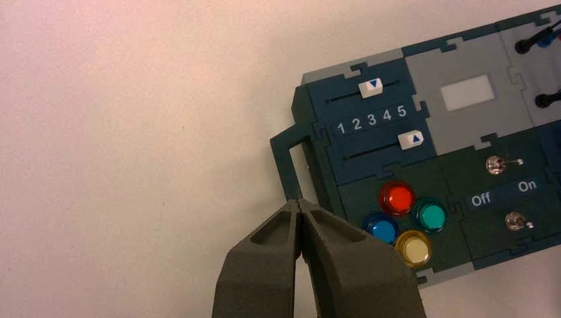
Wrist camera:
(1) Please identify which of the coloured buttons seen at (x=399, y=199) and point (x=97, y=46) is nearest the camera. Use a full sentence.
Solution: Weighing the coloured buttons seen at (x=399, y=199) against point (x=97, y=46) for camera distance, the nearer is the coloured buttons seen at (x=399, y=199).
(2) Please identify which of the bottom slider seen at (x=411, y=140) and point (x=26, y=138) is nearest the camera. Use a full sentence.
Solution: Weighing the bottom slider seen at (x=411, y=140) against point (x=26, y=138) for camera distance, the nearer is the bottom slider seen at (x=411, y=140).
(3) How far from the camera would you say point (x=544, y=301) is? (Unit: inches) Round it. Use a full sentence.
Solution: The distance between the lens and point (x=544, y=301) is 13 in.
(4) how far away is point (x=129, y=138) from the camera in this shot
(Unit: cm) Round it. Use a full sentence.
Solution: The distance between the lens and point (x=129, y=138) is 35 cm.
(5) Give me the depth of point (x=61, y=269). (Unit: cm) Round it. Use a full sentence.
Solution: Point (x=61, y=269) has a depth from the camera of 33 cm.
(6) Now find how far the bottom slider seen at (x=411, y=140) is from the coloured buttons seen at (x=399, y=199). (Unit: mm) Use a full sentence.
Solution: From the coloured buttons seen at (x=399, y=199) to the bottom slider seen at (x=411, y=140) it is 53 mm.
